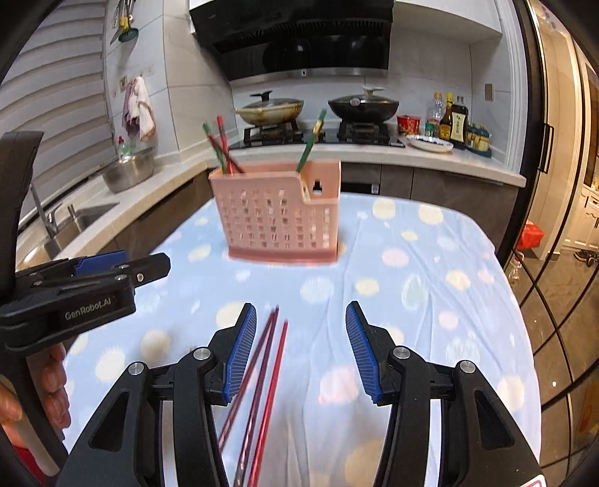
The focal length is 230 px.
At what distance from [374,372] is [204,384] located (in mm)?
60

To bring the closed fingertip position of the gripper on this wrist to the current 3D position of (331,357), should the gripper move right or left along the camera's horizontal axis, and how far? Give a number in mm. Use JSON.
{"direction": "right", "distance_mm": 32}

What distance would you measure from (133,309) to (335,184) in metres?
0.305

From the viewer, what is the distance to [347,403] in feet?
0.620

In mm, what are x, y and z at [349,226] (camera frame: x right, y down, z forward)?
(93, -48, 440)

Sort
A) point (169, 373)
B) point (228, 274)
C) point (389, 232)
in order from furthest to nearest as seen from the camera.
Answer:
point (389, 232) → point (228, 274) → point (169, 373)

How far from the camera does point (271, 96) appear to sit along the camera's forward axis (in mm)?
1135

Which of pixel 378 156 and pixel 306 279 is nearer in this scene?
pixel 306 279

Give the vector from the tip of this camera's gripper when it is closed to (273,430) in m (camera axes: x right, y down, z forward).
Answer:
(-0.027, 0.132, 0.041)

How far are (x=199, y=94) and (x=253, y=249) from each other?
1.010m

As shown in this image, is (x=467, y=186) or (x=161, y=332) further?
(x=467, y=186)

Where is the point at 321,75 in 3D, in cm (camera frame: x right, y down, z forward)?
(11.5, -97.0, 100.8)

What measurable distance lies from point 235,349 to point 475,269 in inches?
15.83

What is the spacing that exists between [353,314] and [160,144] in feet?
3.610

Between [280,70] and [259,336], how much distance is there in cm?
129.6

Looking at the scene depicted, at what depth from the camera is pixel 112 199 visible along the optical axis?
0.630 meters

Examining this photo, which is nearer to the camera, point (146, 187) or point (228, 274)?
point (228, 274)

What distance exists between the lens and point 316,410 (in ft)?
0.608

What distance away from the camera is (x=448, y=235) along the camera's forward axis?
1.312ft

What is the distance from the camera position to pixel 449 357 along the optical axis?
0.209 m

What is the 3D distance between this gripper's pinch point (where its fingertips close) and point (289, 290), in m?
0.191

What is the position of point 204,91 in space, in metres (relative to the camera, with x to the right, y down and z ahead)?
(-0.490, -0.815, 0.900)

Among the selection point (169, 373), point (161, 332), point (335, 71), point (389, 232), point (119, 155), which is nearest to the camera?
point (169, 373)

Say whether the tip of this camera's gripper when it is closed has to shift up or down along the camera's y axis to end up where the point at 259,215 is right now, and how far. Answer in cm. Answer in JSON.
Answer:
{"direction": "up", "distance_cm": 8.8}

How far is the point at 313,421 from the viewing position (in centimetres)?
17.7

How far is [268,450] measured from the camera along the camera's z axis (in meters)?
0.153

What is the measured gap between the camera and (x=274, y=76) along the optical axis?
1.011m
